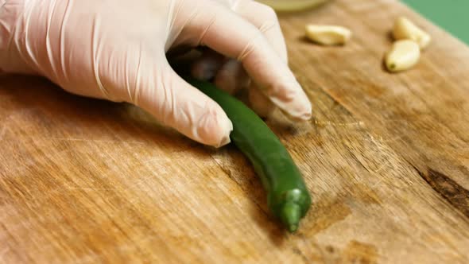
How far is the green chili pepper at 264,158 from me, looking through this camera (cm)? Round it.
It's 41 centimeters away.
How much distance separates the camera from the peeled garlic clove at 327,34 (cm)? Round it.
I'd say 53 centimeters.
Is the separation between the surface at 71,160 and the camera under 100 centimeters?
Yes.
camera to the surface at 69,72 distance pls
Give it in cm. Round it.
Roughly 43 centimeters.
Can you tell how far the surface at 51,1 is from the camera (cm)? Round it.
43 centimeters.
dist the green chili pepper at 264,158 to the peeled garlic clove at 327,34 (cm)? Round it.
15 centimeters or so.
